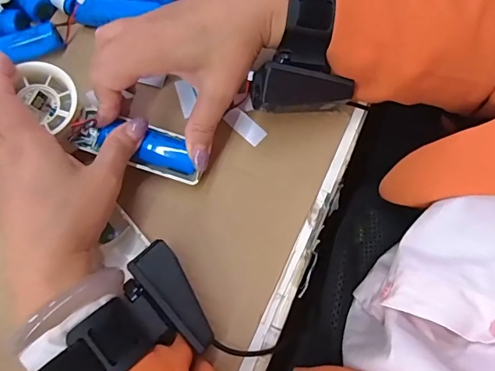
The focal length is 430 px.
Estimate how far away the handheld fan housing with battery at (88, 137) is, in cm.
31.4
